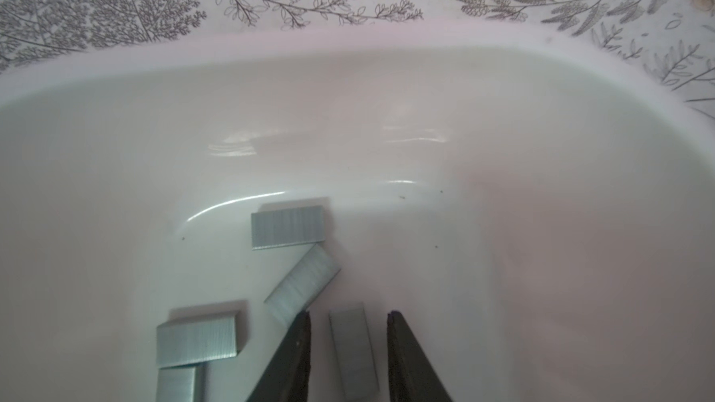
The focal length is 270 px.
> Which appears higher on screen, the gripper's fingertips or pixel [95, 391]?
the gripper's fingertips
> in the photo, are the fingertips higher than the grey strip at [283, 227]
no
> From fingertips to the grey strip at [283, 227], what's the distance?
4.0 cm
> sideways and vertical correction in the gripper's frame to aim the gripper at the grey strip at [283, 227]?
left by 2.3 cm; up by 2.6 cm
